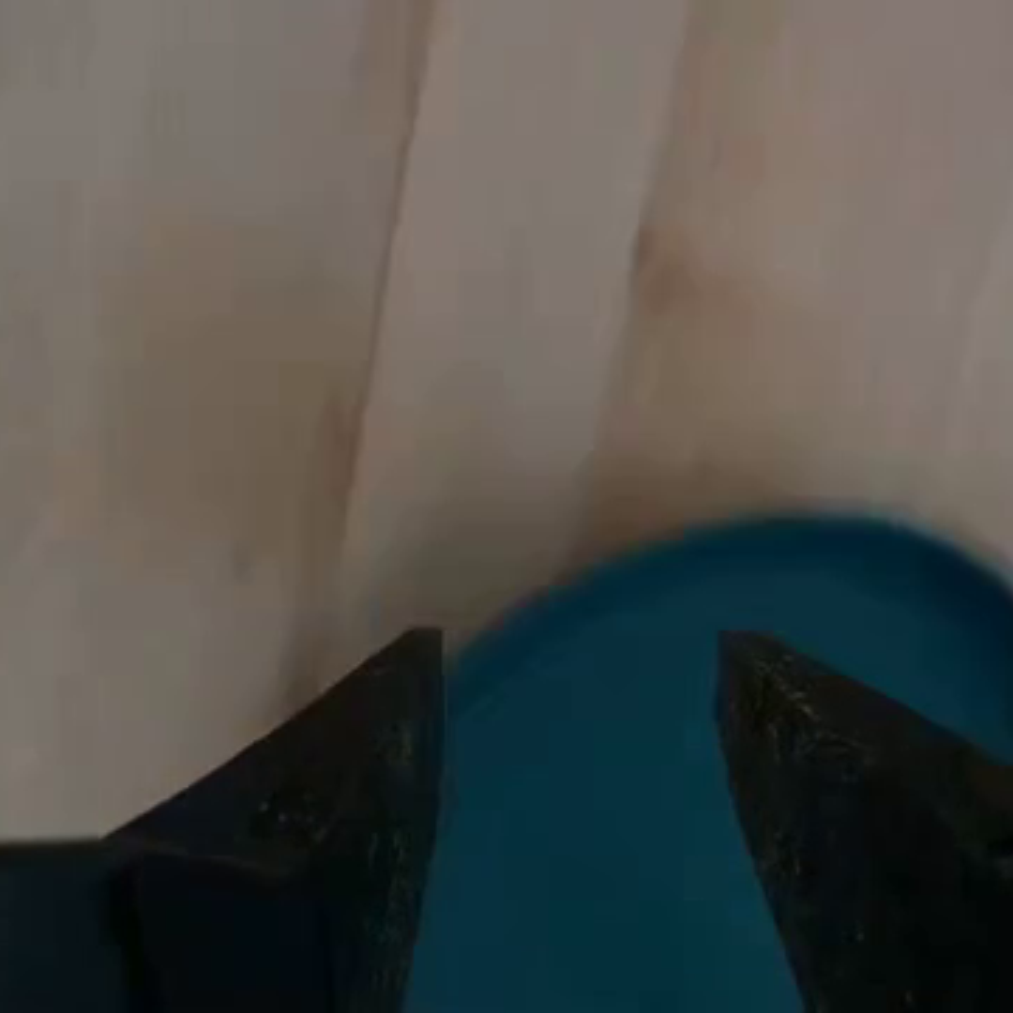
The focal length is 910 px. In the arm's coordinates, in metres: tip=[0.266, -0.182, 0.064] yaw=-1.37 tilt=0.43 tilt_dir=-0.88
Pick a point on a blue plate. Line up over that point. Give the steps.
Blue plate: pixel (575, 882)
Where the gripper would land: (424, 561)
Gap right in the picture ≈ 0.030 m
Gap up in the picture ≈ -0.070 m
Picture right, in the arm's axes = (cos(yaw), sin(yaw)) = (cos(-1.37), sin(-1.37)) = (0.199, -0.980)
Picture up, in the arm's axes = (-sin(yaw), cos(yaw)) = (0.980, 0.199)
Move = gap right · picture right + gap up · picture up = 0.030 · (0.199, -0.980) + (-0.070) · (0.980, 0.199) = (-0.063, -0.043) m
Target = tip + move = (0.266, -0.182) + (-0.063, -0.043) = (0.203, -0.225) m
Distance to move = √((-0.063)² + (-0.043)²) = 0.076 m
Lined up to begin with (within 0.02 m)? 0.076 ≥ 0.02, so no
